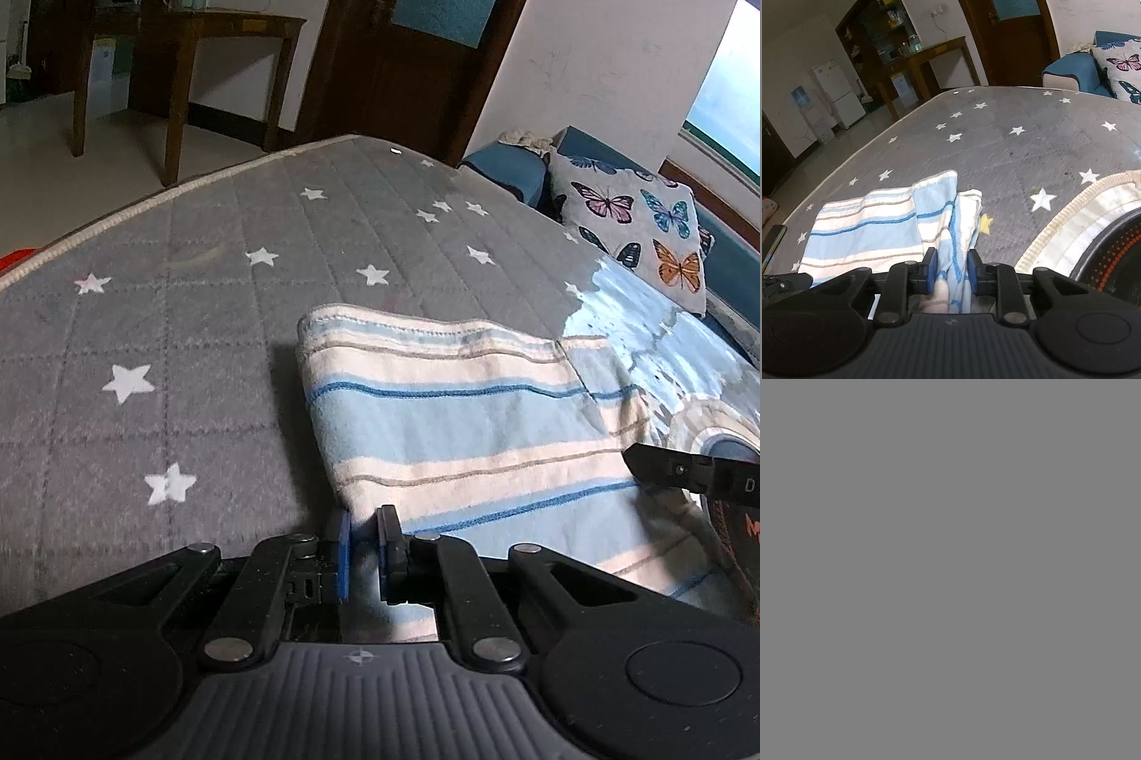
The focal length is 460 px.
- What's the distance from my viewpoint to the wooden table @ column 188, row 40? [mm]
- 1302 mm.
- Could you estimate how far the butterfly cushion @ column 632, row 219 is from the camera? [mm]
- 1327 mm.
- how far is the wooden table @ column 188, row 40 from the grey star-patterned table cover @ column 188, row 319 in real life
[mm]
- 1771 mm.
- Pick the nearer of pixel column 244, row 264 and the grey star-patterned table cover @ column 188, row 319.
- The grey star-patterned table cover @ column 188, row 319.
- am i right that pixel column 756, row 341 is further from camera than pixel column 515, row 396
- Yes.
- At what distance from the camera does pixel column 699, row 256 appear? [mm]
- 1342 mm.
- Measure the straight-line distance from the butterfly cushion @ column 632, row 219 to pixel column 560, row 456. [mm]
- 1466 mm.
